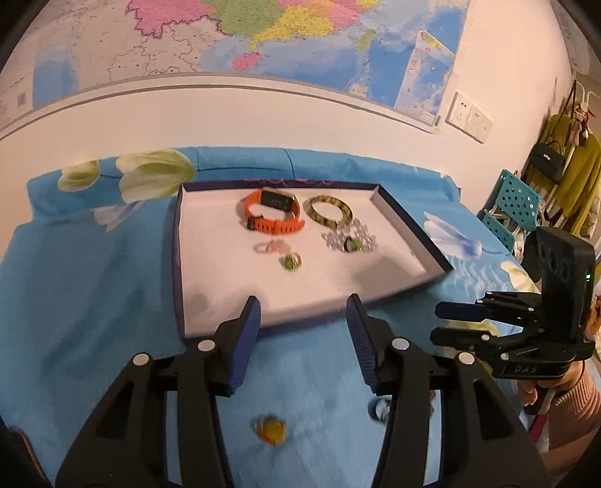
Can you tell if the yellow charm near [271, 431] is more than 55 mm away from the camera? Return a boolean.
true
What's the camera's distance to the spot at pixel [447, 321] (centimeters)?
21.9
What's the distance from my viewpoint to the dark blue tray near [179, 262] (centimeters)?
17.3
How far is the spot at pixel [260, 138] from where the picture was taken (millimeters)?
325
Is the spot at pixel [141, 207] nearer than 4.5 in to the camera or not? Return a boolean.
false
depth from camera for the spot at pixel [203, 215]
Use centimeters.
24.7
